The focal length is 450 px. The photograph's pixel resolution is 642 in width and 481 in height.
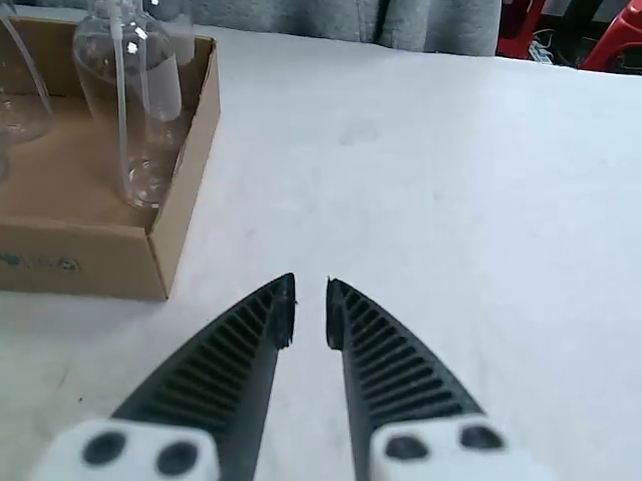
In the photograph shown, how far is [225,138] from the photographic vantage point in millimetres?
313

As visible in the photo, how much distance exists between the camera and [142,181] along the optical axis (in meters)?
0.281

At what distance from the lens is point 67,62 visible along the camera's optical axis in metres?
0.303

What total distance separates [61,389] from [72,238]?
0.064 meters

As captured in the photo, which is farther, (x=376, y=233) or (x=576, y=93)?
(x=576, y=93)

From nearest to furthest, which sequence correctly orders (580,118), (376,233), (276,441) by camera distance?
(276,441) < (376,233) < (580,118)

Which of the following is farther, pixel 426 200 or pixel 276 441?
pixel 426 200

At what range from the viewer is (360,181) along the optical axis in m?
0.301

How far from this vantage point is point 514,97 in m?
0.401

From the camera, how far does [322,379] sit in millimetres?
209

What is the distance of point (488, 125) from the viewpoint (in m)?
0.367

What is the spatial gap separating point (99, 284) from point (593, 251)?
0.936 feet

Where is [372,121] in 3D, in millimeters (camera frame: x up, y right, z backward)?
(92, 33, -349)

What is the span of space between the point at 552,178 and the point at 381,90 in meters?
0.152

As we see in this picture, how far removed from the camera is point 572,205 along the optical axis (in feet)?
1.030

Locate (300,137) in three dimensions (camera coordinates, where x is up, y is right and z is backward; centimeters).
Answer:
(7.4, -2.1, -32.4)

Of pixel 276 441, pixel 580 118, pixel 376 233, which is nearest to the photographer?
pixel 276 441

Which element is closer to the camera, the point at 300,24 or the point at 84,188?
the point at 84,188

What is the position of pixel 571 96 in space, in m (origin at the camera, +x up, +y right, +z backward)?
(0.131, 0.220, -0.413)

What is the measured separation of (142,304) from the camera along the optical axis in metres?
0.222

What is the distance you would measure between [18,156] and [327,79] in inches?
9.11

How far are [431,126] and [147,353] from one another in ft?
0.858

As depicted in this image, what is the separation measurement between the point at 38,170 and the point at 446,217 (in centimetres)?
25.5
